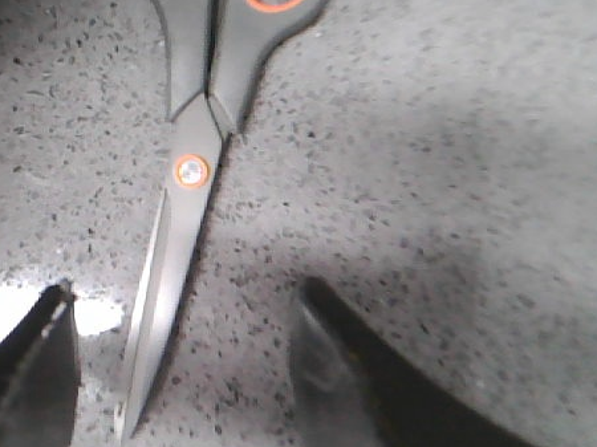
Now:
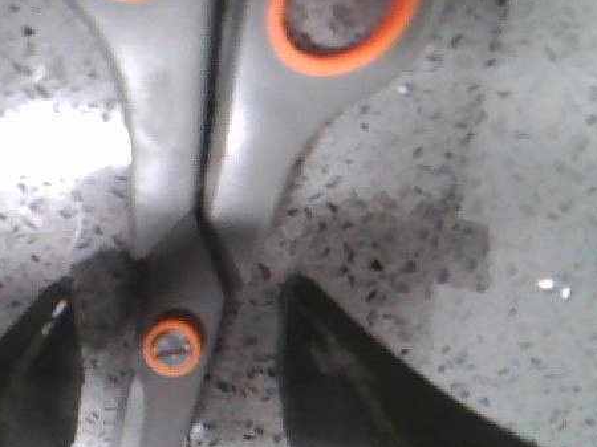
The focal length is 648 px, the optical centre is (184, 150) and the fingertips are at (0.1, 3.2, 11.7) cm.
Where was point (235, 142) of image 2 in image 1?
[225, 51]
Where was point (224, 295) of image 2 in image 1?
[221, 141]
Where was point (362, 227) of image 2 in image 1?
[301, 112]
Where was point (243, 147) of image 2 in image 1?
[230, 54]
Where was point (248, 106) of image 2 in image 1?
[232, 30]
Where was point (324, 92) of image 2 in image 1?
[273, 22]
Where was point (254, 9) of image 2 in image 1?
out of view
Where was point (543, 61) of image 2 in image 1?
[393, 19]
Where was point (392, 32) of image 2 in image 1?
out of view
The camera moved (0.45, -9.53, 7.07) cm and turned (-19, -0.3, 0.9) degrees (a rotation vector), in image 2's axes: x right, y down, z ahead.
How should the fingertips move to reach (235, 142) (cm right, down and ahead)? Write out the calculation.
Match in image 1: (225, 51)
Lens distortion: small
With the camera's turn undone = (225, 51) rotated by (19, 0.3, -0.9) degrees = (230, -191)
Disparity in y = -191 - 142 = -333 px
Pixels from centre = -191 - 150 = -341 px
Depth = (focal length * move down - pixels from centre * move ahead) / disparity = (648 * (-9.53) - (-341) * 7.07) / (-333) = (-6175.44 - (-2410.87)) / (-333) = -3764.57 / (-333) = 11.3 cm
Right of the camera = (x - centre x) * depth / focal length = (235 - 184) * 11.3 / 648 = 0.9 cm
Down from the camera = (y - centre y) * depth / focal length = (142 - 150) * 11.3 / 648 = -0.1 cm
Offset = (right, down, depth) - fingertips = (0.9, -0.1, 11.3) - (0.1, 3.2, 11.7) = (0.8, -3.3, -0.4) cm
Between the fingers? no
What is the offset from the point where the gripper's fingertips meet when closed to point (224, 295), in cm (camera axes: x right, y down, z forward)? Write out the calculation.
Match in image 1: (221, 141)
Lens distortion: small
With the camera's turn undone = (221, 141) rotated by (19, 0.3, -0.9) degrees = (225, -84)
Disparity in y = -84 - 295 = -379 px
Pixels from centre = -84 - 150 = -234 px
Depth = (focal length * move down - pixels from centre * move ahead) / disparity = (648 * (-9.53) - (-234) * 7.07) / (-379) = (-6175.44 - (-1654.38)) / (-379) = -4521.06 / (-379) = 11.9 cm
Right of the camera = (x - centre x) * depth / focal length = (224 - 184) * 11.9 / 648 = 0.7 cm
Down from the camera = (y - centre y) * depth / focal length = (295 - 150) * 11.9 / 648 = 2.7 cm
Offset = (right, down, depth) - fingertips = (0.7, 2.7, 11.9) - (0.1, 3.2, 11.7) = (0.6, -0.5, 0.2) cm
Between the fingers? yes
